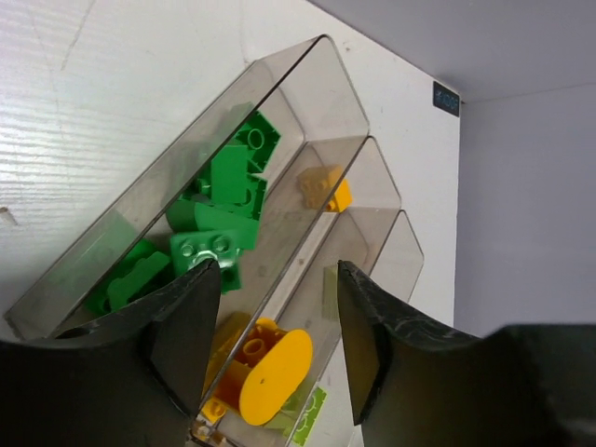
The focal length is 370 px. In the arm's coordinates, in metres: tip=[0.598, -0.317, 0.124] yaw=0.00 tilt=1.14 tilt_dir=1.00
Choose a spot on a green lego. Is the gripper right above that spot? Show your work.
Green lego: at (196, 247)
Spot straight below the gripper: (169, 255)
Error right in the picture ≈ -0.004 m
Error up in the picture ≈ 0.006 m
Picture right, in the arm's axes = (cos(yaw), sin(yaw)) = (cos(0.00), sin(0.00)) = (1.000, 0.000)
Picture up, in the arm's axes = (-sin(yaw), cos(yaw)) = (0.000, 1.000)
Move = error right × picture right + error up × picture up = -0.004 × (1.000, 0.000) + 0.006 × (0.000, 1.000) = (-0.004, 0.006) m
New position = tip + move = (0.598, -0.317) + (-0.004, 0.006) = (0.594, -0.311) m
Distance to move = √((-0.004)² + 0.006²) = 0.007 m
Lined up (within 0.02 m)? 0.007 < 0.02, so yes
